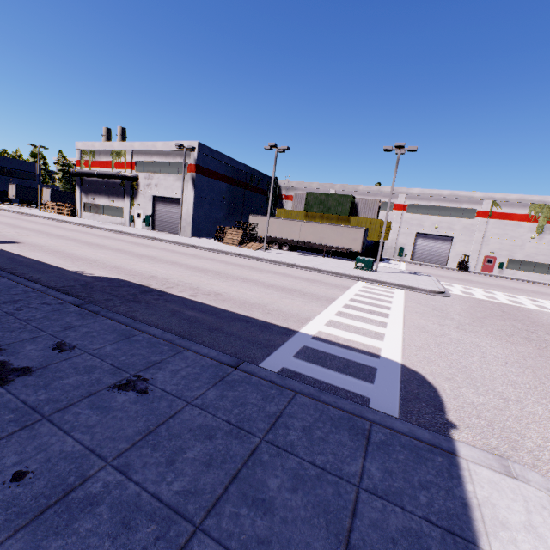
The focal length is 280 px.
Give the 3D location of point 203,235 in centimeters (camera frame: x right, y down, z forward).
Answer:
(-929, -517, 3559)

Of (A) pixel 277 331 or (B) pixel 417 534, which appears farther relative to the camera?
(A) pixel 277 331

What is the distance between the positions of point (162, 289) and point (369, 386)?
8364mm

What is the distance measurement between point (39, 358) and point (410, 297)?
52.4 ft

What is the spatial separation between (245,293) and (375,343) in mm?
5751

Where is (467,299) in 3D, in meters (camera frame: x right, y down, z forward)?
(12.23, 1.55, 17.44)

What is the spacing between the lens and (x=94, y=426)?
348 cm

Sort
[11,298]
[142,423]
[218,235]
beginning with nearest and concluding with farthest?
1. [142,423]
2. [11,298]
3. [218,235]

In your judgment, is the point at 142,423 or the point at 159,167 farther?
the point at 159,167

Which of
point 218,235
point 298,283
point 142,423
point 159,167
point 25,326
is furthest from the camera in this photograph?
point 159,167

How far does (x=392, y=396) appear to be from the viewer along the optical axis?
5500 millimetres

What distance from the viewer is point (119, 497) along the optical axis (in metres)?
2.68

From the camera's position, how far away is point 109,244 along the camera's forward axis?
20.7 meters

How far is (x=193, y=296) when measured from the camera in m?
10.4

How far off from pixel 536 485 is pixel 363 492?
2.34 meters

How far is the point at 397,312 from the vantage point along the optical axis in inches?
474

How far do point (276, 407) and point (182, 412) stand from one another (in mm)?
1393

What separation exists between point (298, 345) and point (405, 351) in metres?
3.14

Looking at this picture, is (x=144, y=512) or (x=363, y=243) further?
(x=363, y=243)

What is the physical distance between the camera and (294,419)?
13.4ft

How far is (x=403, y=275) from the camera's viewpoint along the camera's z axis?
23.2 metres

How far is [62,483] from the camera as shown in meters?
2.74

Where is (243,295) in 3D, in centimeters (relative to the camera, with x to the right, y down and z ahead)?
(-131, 85, 1152)
